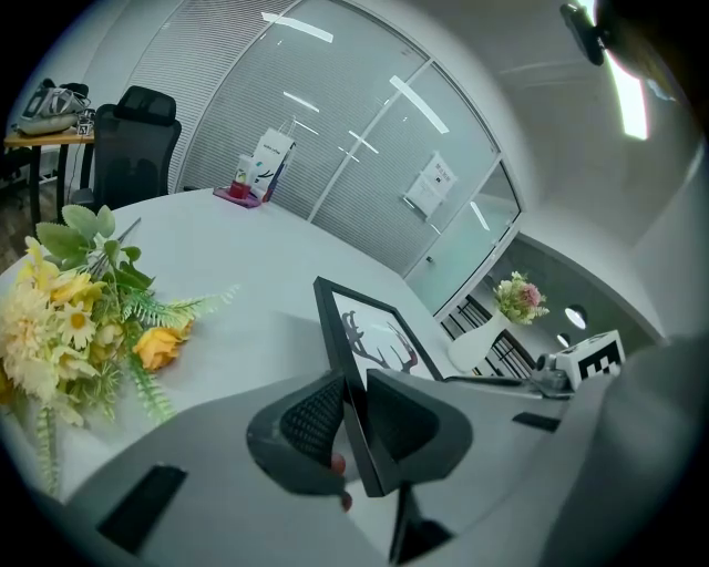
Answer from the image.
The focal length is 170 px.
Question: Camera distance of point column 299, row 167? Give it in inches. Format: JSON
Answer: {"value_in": 39.2}

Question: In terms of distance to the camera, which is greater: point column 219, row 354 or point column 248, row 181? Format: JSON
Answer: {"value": "point column 248, row 181"}

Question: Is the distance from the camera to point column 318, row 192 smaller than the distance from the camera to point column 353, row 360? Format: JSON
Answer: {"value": false}

